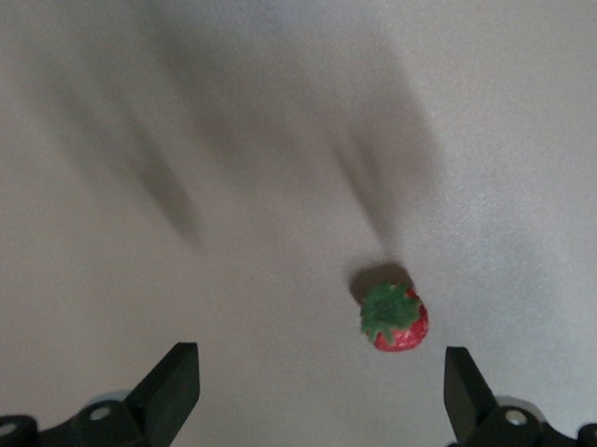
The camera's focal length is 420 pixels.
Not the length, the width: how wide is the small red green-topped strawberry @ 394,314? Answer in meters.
Something like 0.031 meters.
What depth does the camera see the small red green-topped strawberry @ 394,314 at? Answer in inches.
7.6 inches, roughly.
